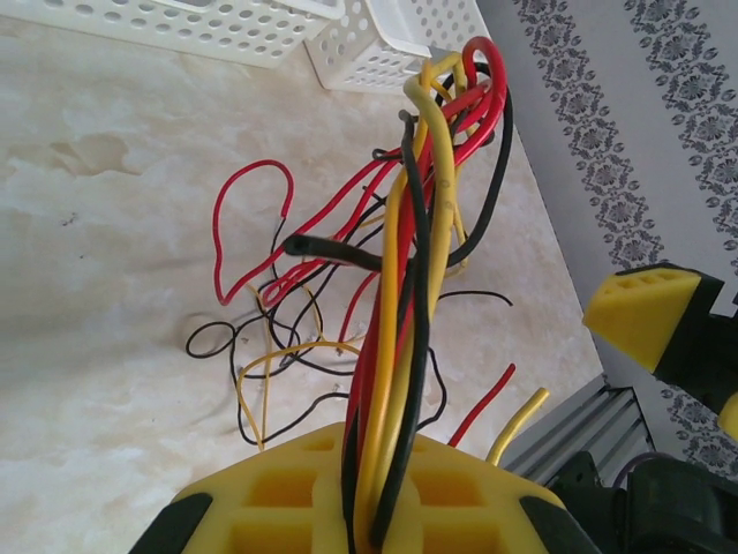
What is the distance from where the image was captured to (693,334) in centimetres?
23.8

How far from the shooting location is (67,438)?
211mm

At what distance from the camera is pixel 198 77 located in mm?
323

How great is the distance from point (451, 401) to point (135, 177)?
0.987ft

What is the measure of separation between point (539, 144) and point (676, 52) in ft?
0.68

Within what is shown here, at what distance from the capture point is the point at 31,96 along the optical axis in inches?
9.65

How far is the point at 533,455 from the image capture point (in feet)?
1.51

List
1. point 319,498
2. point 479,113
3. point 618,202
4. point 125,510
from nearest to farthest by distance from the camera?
point 319,498, point 479,113, point 125,510, point 618,202

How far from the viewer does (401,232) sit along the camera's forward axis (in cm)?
6.9

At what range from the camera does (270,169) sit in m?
0.34

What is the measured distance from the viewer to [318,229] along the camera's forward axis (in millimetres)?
355

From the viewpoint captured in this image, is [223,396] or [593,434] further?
[593,434]

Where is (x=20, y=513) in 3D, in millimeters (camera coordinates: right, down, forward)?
(-146, 100, 193)

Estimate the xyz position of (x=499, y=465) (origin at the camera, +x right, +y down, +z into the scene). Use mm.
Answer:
(129, 172, 421)

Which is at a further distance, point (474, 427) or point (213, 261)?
point (474, 427)

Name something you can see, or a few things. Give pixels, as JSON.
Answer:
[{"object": "cables", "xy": [421, 231]}]

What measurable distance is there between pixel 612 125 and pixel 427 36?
1.056ft

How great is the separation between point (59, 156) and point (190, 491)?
0.816 ft
